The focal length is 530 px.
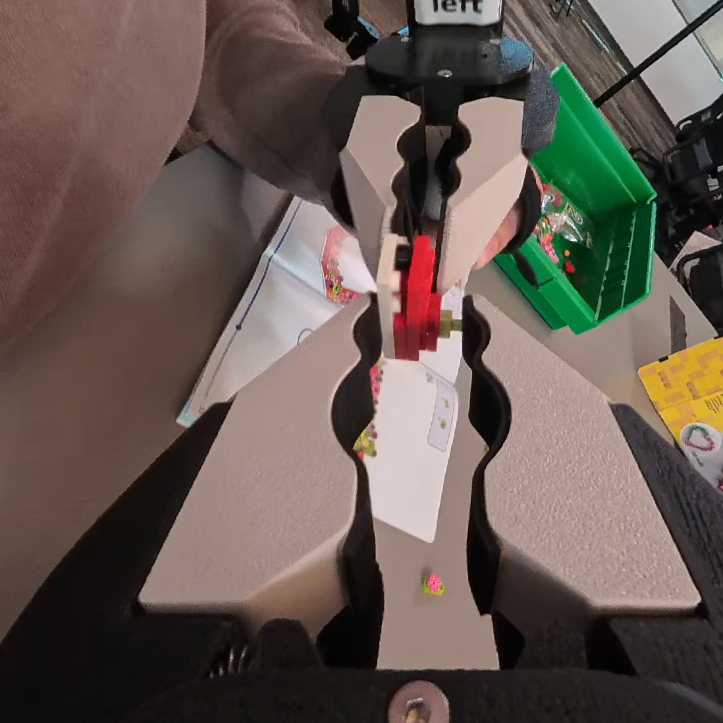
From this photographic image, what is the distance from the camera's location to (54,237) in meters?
0.188

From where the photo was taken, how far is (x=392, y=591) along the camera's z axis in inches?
11.89

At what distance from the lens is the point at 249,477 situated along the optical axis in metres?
0.084

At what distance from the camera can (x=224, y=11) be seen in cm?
30.4

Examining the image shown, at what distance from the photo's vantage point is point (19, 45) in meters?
0.150

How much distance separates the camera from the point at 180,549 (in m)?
0.074

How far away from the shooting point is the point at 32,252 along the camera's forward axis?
178mm

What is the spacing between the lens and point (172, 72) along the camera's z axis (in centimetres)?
22.4

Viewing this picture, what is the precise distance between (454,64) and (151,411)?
0.206 m

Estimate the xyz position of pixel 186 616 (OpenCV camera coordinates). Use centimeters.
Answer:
(-2.0, 3.0, 6.7)

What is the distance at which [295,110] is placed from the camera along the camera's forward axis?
0.304 metres

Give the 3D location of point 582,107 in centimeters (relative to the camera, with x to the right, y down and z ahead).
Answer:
(28.6, -32.5, 63.5)

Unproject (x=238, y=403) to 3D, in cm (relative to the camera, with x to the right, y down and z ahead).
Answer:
(-2.1, 0.7, 9.9)
